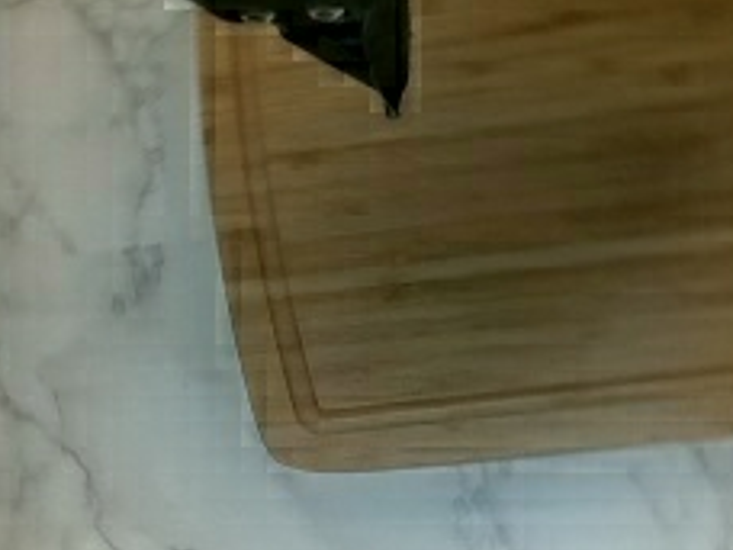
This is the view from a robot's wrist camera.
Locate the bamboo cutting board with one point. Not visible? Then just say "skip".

(651, 255)

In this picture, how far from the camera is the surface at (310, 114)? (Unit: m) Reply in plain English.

As far as I can tell, the surface at (310, 114) is 0.403 meters from the camera.

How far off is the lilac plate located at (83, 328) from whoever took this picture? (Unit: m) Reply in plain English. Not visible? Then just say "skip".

skip

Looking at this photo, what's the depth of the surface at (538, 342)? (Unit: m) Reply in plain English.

The estimated depth of the surface at (538, 342) from the camera is 0.372 meters.

